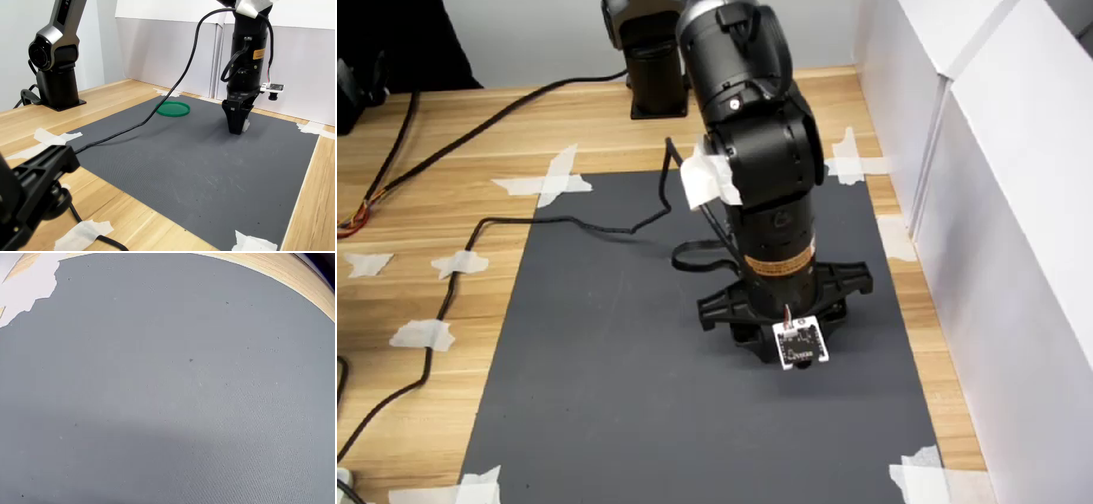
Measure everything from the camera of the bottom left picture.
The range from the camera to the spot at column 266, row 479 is 7.4 cm.
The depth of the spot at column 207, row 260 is 9.5 cm.
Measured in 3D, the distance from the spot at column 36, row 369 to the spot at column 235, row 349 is 8.5 cm.
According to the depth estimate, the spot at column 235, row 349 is 8.5 cm from the camera.
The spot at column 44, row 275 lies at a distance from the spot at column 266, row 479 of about 15.7 cm.
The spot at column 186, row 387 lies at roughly 8.2 cm from the camera.
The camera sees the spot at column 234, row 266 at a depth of 9.4 cm.
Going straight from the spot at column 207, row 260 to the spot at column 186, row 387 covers 7.1 cm.
